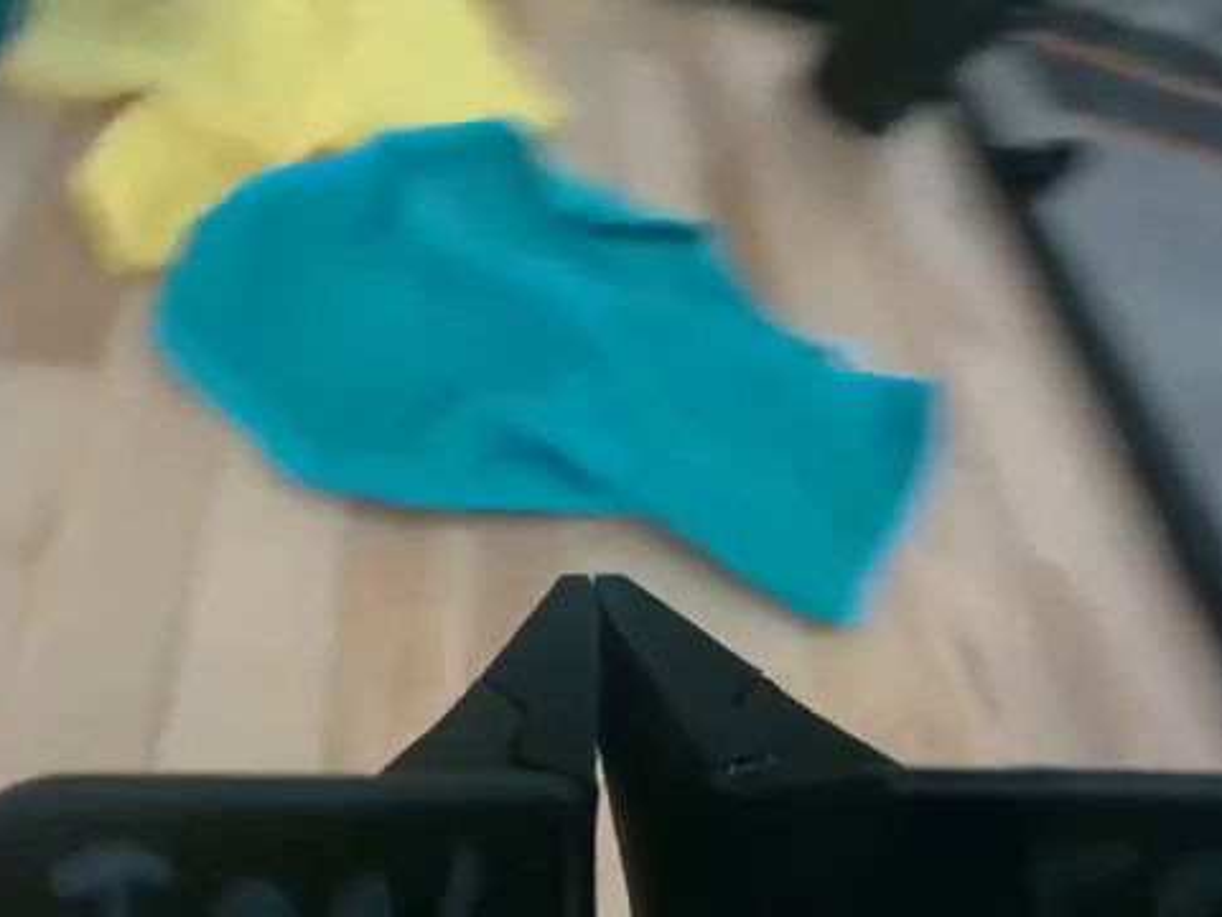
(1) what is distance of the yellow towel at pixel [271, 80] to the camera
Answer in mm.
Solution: 371 millimeters
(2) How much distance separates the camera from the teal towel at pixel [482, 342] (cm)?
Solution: 32.6 centimeters
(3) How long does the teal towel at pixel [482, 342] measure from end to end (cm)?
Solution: 33.1 centimeters
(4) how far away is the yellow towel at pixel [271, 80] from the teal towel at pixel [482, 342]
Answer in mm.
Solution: 165 millimeters
